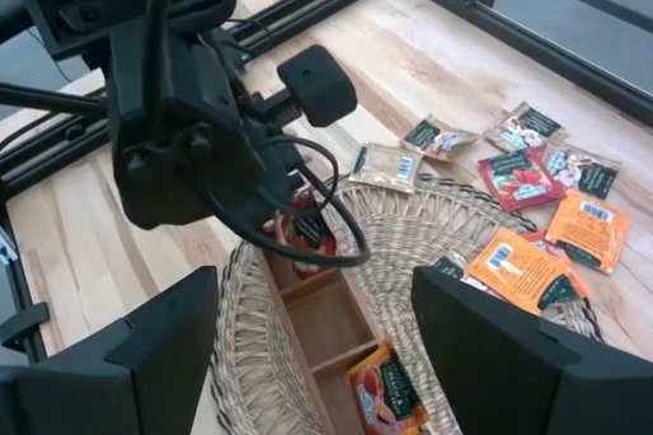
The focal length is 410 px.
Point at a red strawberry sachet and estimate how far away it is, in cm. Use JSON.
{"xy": [524, 187], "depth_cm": 45.7}
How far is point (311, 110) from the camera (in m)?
0.285
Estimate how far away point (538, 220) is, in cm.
44.1
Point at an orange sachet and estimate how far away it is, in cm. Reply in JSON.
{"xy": [588, 227], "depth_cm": 42.1}
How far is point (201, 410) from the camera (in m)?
0.404
